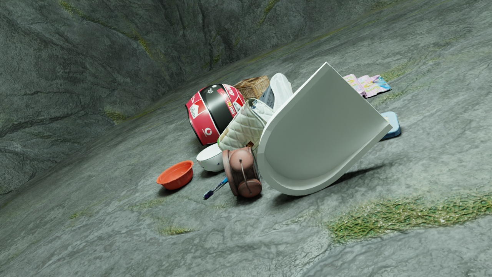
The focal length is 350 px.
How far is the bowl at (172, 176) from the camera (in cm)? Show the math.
Edge pixels: (156, 182), (193, 163)
Physical span: about 13.4 cm
Span in the image = sqrt((193 - 156)^2 + (182 - 163)^2) = 42 px
Distance = focal length * physical span / span in the image = 350 * 13.4 / 42 = 111.7 cm
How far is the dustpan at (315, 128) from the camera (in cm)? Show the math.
Edge pixels: (269, 185), (361, 95)
Physical span: about 26.5 cm
Span in the image = sqrt((361 - 269)^2 + (185 - 95)^2) = 129 px
Distance = focal length * physical span / span in the image = 350 * 26.5 / 129 = 71.9 cm
